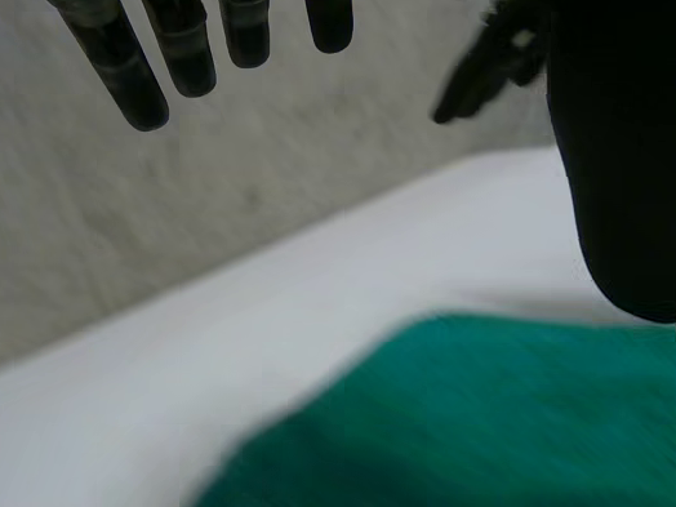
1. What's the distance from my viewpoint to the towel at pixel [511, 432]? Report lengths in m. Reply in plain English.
It's roughly 0.230 m from the lens.
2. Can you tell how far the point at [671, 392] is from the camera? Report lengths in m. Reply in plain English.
Roughly 0.226 m.
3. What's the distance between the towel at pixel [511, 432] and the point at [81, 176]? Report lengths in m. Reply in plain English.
Around 0.521 m, point to point.
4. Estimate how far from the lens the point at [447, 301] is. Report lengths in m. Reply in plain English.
Estimated at 0.369 m.
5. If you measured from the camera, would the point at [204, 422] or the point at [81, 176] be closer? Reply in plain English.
The point at [204, 422] is closer.
